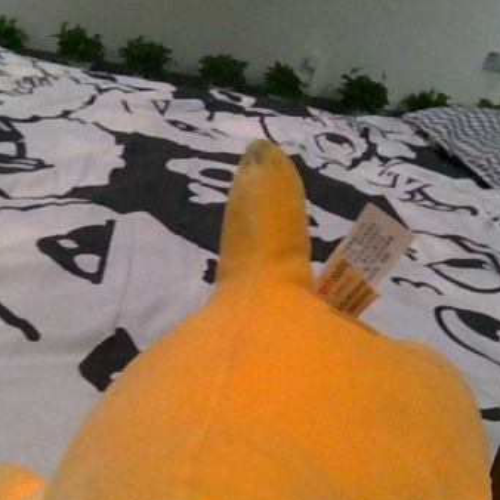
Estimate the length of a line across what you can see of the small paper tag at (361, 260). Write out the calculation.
Actual size ≈ 2.0 cm
Opposite edges: (339, 245), (385, 277)
Apparent size = sqrt((385 - 339)^2 + (277 - 245)^2) = 56 px
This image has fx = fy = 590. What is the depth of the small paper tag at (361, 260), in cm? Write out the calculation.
Distance = focal length * actual size / apparent size = 590 * 2.0 / 56 = 21.1 cm
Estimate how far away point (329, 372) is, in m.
0.153
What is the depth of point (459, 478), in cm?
14.9
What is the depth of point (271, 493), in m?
0.109
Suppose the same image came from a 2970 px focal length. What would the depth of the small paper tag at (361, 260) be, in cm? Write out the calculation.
Distance = focal length * actual size / apparent size = 2970 * 2.0 / 56 = 106.1 cm
